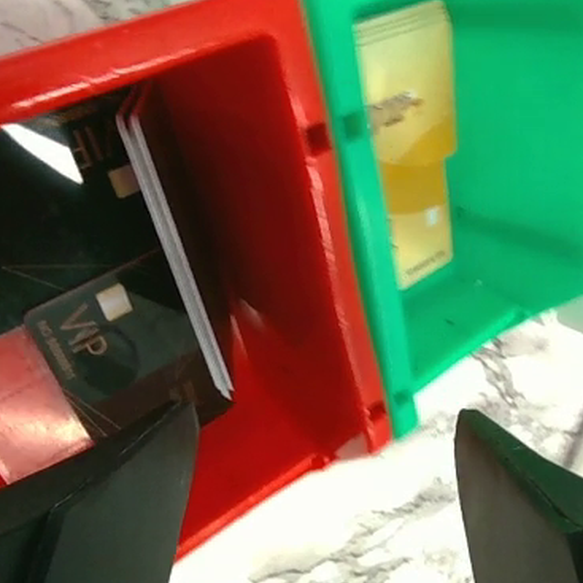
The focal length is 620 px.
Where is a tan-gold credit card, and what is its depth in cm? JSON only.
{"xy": [407, 48], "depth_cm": 23.6}
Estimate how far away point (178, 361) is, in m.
0.225
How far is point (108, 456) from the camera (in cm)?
10.5
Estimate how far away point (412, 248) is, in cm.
29.0
